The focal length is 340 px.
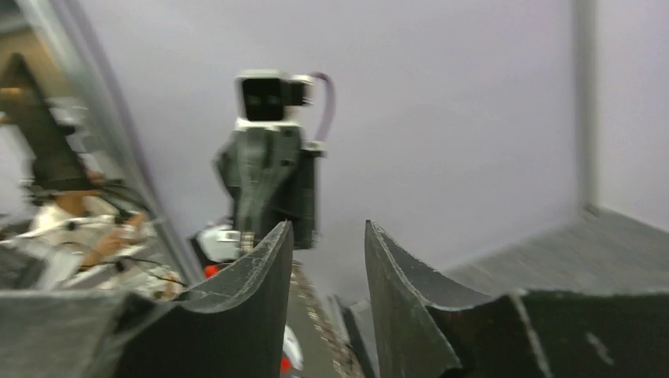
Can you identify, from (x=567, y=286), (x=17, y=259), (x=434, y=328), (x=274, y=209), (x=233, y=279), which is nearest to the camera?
(x=434, y=328)

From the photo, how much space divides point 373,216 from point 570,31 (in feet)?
2.017

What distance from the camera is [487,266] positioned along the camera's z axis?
0.804m

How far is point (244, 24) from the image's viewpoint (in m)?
0.645

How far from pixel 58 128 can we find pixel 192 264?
1.223ft

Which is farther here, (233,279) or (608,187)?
(608,187)

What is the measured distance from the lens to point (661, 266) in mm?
662

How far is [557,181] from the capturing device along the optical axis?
88.4 centimetres

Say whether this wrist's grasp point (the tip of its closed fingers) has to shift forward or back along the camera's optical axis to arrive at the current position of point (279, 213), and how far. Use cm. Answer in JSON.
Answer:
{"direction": "forward", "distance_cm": 10.1}

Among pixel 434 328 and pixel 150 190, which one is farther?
pixel 150 190

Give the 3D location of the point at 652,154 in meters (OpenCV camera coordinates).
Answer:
(0.687, -0.076, 0.725)

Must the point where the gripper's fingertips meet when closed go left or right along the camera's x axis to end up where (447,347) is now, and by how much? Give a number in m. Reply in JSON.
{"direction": "right", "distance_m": 0.020}

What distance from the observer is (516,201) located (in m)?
0.881

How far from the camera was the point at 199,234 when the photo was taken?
0.578 meters

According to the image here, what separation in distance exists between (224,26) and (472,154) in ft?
2.006

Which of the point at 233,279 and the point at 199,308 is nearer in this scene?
the point at 199,308

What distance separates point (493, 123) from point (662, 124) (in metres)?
0.315

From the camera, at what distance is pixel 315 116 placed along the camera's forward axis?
72.4cm

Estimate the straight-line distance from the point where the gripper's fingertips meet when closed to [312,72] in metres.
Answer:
0.603

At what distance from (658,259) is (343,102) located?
0.714 meters

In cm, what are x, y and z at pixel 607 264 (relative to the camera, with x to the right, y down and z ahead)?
(57.4, 15.8, 70.2)

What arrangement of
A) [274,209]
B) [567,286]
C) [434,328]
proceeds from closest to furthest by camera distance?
1. [434,328]
2. [274,209]
3. [567,286]

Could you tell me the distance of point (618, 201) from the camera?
0.837 meters

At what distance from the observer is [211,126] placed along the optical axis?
0.693 meters

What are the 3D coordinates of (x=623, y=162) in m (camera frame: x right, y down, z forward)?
(0.683, -0.064, 0.791)

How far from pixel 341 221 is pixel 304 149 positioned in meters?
0.536

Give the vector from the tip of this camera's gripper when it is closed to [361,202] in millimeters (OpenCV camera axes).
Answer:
(70, 13, 656)
